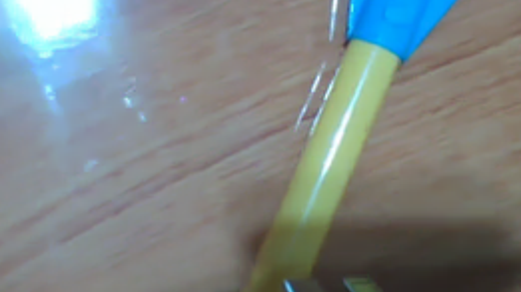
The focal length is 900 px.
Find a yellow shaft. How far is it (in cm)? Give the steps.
Pixel: (368, 67)
Edges: (293, 179), (340, 200)
Size in the image = sqrt((340 - 293)^2 + (200 - 179)^2) = 51 px
Physical size ≈ 1.8 cm
Distance from the camera = focal length * physical size / size in the image = 900 * 1.8 / 51 = 31.8 cm
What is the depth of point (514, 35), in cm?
33.8
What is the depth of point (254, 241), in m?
0.334
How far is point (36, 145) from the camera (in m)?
0.330
